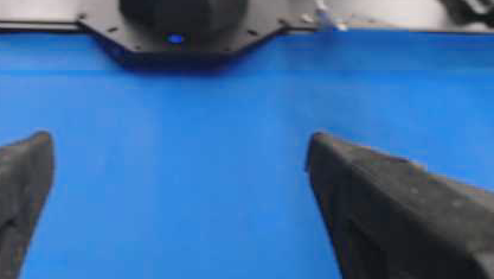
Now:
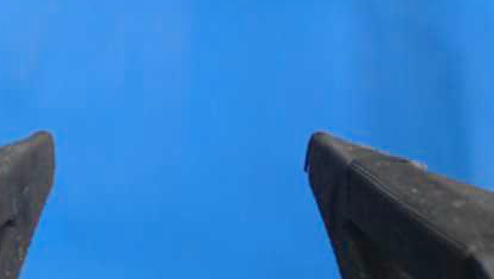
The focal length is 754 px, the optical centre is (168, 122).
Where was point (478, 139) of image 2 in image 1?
hidden
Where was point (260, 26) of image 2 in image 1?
[210, 124]
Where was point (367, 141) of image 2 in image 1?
[292, 194]
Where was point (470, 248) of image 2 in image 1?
on the gripper
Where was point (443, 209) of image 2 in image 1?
on the gripper
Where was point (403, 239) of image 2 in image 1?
on the gripper
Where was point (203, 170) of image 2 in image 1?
[168, 214]
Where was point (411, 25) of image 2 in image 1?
[324, 122]
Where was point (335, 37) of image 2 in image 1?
[267, 130]
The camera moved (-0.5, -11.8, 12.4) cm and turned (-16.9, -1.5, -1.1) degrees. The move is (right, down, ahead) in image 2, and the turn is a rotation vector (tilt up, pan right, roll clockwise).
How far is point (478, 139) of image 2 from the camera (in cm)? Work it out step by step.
Same point in image 1: hidden, so can't triangulate
Estimated depth ~ 41.7 cm
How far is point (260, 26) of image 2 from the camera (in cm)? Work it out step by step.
Same point in image 1: (210, 124)
Lens distortion: small
Corrected for the turn = (210, 124) rotated by (16.9, 1.5, 1.1) degrees = (234, -104)
Parallax in y = -104 - 26 = -130 px
Pixels from centre = -104 - 122 = -226 px
Depth = (focal length * move down - pixels from centre * move ahead) / parallax = (754 * (-11.8) - (-226) * 12.4) / (-130) = (-8897.2 - (-2802.4)) / (-130) = -6094.8 / (-130) = 46.9 cm
